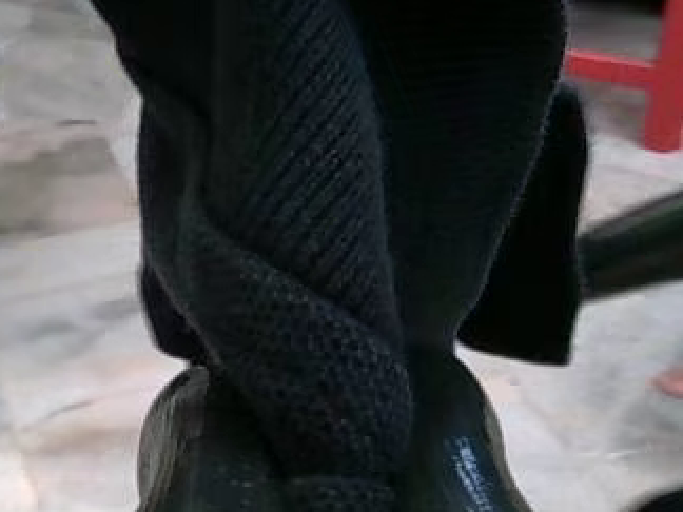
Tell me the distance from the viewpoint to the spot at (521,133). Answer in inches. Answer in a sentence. The depth of the spot at (521,133) is 3.3 inches.
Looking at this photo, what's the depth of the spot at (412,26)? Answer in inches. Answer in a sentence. The distance between the lens and the spot at (412,26) is 3.0 inches.
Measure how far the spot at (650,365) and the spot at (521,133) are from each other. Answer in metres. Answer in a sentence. The estimated distance from the spot at (521,133) to the spot at (650,365) is 1.122 metres.
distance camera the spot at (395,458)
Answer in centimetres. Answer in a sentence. Along the camera's viewing axis, the spot at (395,458) is 6.5 centimetres out.
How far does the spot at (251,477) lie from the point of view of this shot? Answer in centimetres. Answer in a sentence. The spot at (251,477) sits 6.3 centimetres from the camera.
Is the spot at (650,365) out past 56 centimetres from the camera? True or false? true
